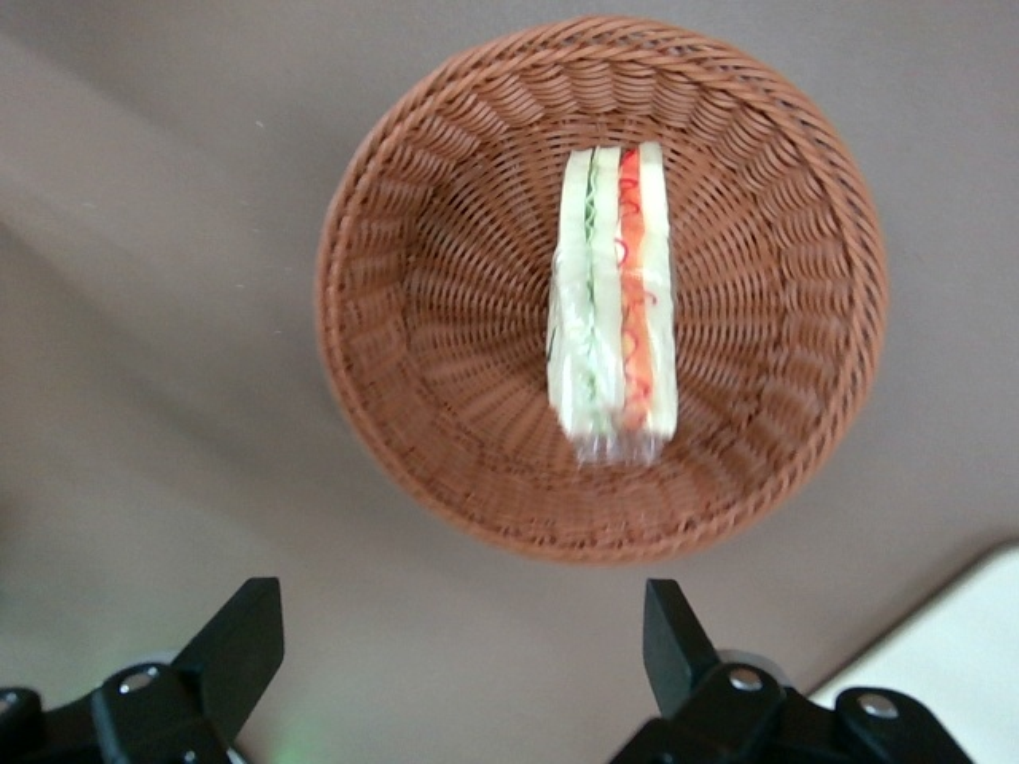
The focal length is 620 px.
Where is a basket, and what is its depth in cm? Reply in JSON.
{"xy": [443, 210], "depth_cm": 35.1}
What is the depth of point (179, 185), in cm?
37.4
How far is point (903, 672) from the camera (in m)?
0.449
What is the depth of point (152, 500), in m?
0.472
